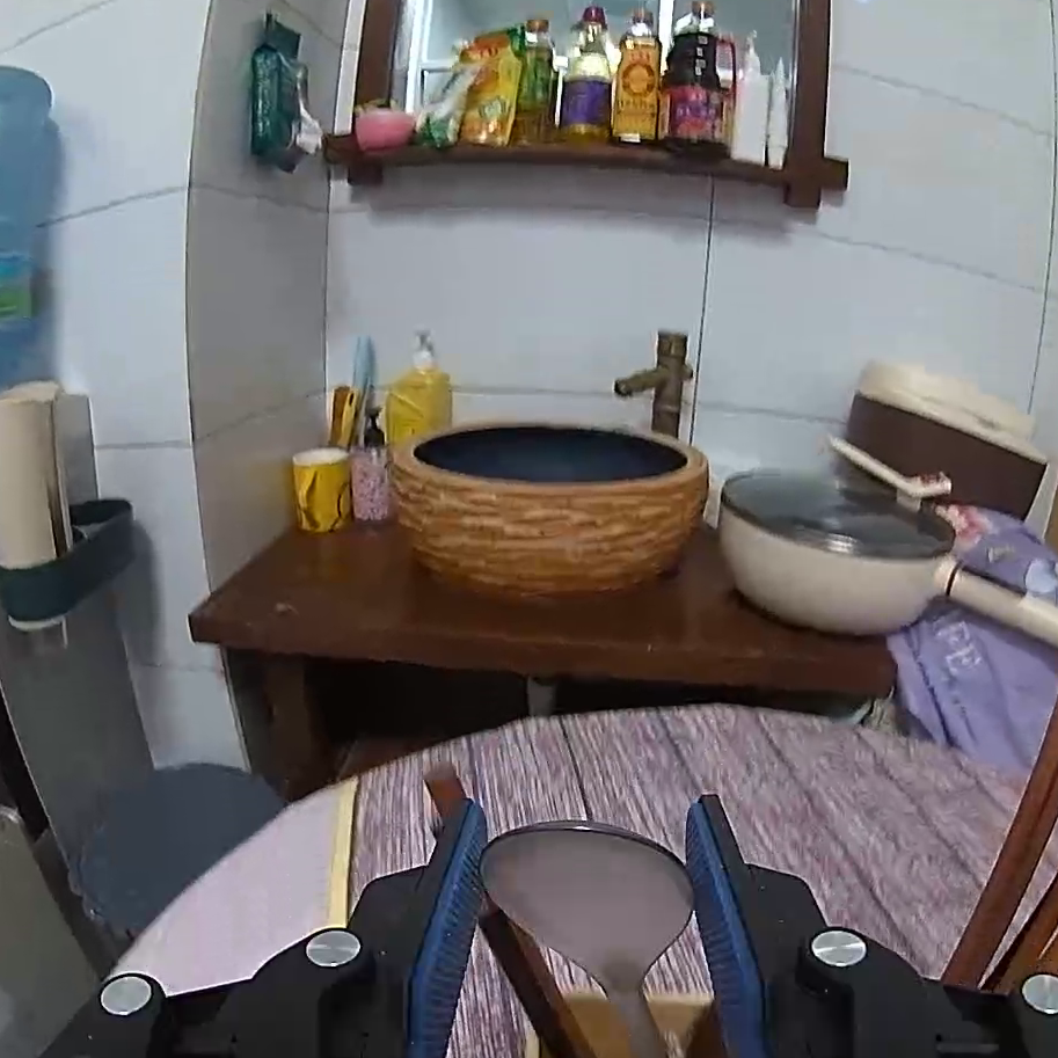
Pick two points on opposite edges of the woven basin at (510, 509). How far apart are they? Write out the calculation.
Real size ≈ 33.7 cm
Edges: (399, 509), (701, 509)
Size in pixels = 701 - 399 = 302 px
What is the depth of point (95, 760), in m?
0.756
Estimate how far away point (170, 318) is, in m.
0.633
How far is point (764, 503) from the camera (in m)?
0.772
